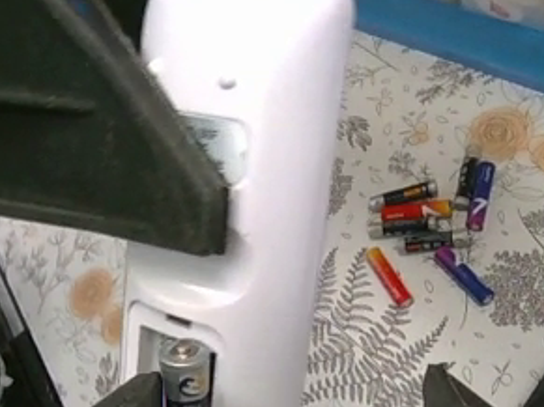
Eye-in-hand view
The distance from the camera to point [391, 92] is 513mm.
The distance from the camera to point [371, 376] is 411mm.
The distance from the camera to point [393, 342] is 416mm.
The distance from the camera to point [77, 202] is 149mm.
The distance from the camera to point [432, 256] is 434mm.
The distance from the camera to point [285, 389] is 145mm.
